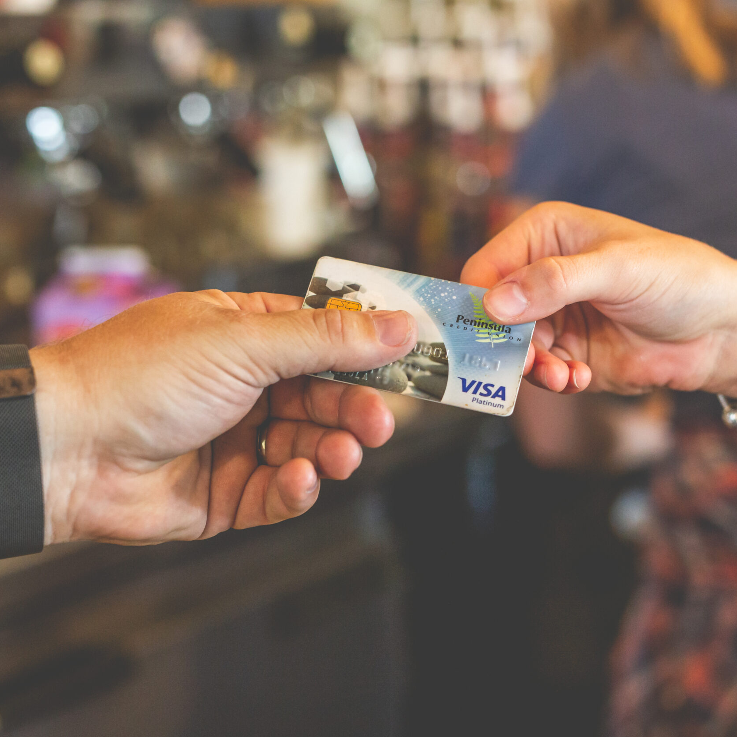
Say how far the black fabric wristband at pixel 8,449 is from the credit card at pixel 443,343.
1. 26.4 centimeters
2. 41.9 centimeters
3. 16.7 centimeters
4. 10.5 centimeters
3
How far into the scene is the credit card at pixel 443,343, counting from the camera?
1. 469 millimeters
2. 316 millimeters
1
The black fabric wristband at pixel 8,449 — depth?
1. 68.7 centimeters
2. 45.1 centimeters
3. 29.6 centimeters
2
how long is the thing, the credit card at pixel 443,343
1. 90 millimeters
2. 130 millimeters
1
